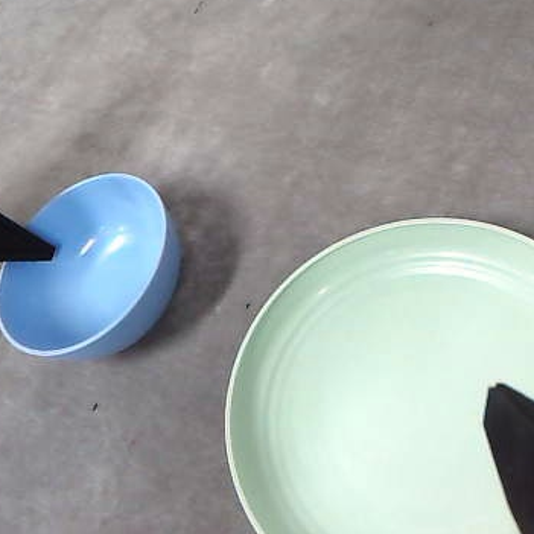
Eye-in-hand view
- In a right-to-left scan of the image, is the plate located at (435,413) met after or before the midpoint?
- Before
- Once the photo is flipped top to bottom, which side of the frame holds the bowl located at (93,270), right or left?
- Left
